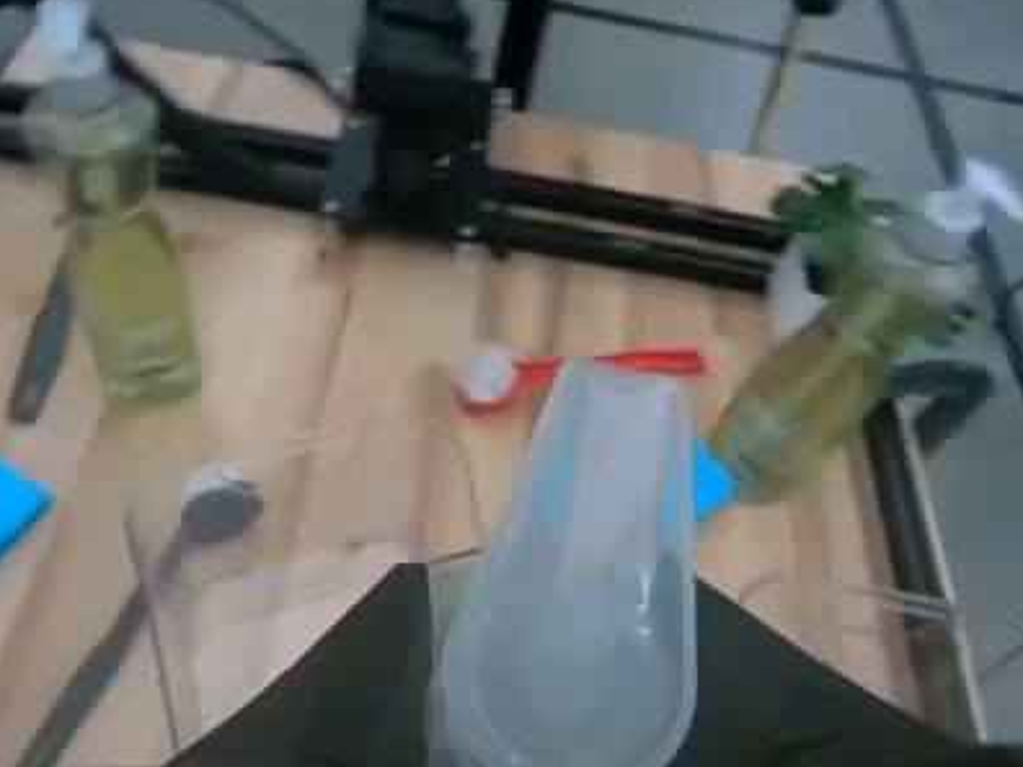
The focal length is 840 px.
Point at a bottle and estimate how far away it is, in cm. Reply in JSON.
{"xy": [796, 411], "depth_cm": 50.1}
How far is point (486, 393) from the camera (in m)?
0.56
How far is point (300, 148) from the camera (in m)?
0.69
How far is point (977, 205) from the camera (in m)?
0.39
